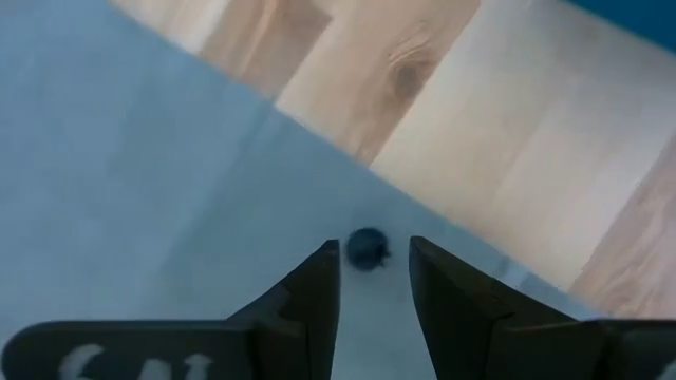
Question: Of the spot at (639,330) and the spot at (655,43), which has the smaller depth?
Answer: Should be the spot at (639,330).

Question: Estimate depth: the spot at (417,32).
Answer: Approximately 13.4 cm.

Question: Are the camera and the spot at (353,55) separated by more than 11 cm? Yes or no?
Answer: Yes

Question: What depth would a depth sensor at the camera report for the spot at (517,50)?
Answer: Roughly 13.2 cm from the viewpoint.

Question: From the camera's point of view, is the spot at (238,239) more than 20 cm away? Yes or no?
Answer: No

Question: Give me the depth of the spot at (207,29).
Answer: Maybe 13.4 cm.

